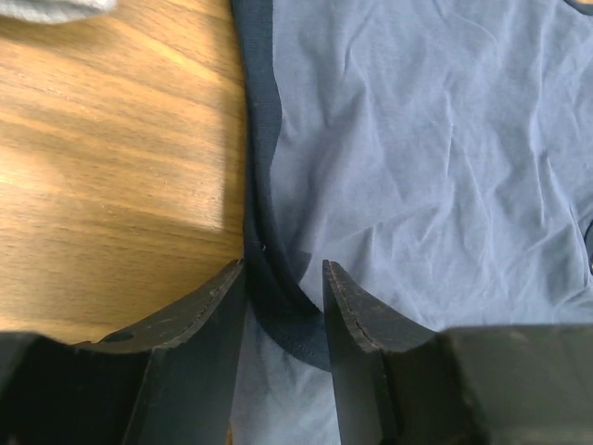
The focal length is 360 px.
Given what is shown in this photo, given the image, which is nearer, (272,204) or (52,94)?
(52,94)

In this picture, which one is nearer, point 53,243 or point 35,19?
point 35,19

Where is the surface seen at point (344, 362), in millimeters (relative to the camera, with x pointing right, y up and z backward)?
(10, -31, -83)

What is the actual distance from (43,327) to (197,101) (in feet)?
0.312

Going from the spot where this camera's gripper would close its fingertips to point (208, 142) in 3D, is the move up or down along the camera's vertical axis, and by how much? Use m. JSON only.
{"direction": "up", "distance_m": 0.049}

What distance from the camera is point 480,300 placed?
0.766ft

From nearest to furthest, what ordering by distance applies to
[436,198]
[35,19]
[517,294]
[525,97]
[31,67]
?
1. [35,19]
2. [31,67]
3. [436,198]
4. [525,97]
5. [517,294]

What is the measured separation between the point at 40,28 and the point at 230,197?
79 mm

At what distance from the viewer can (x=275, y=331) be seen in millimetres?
161

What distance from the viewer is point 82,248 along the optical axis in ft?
0.404

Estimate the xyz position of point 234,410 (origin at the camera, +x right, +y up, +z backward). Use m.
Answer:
(-0.029, -0.081, -0.161)

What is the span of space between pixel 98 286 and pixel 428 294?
167mm

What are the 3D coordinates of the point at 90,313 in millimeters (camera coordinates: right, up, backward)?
(-74, -31, -128)

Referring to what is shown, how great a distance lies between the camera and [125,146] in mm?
124

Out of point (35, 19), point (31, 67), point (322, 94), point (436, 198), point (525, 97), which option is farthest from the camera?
point (525, 97)

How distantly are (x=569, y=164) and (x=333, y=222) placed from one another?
0.207 m

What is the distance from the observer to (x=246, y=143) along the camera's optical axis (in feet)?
0.472

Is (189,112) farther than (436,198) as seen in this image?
No

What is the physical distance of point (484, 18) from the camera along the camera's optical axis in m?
0.193

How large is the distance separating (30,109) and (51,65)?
1.5 cm

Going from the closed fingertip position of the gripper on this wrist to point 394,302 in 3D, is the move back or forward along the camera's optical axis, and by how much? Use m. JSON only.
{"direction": "forward", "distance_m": 0.040}

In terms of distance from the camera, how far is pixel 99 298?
0.129m

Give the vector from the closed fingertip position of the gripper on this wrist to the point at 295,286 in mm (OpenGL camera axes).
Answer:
(4, -9, -6)

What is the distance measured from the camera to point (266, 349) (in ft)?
0.536

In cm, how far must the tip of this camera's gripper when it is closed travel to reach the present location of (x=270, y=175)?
3.8

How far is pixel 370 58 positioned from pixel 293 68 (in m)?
0.040

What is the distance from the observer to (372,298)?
0.327 feet
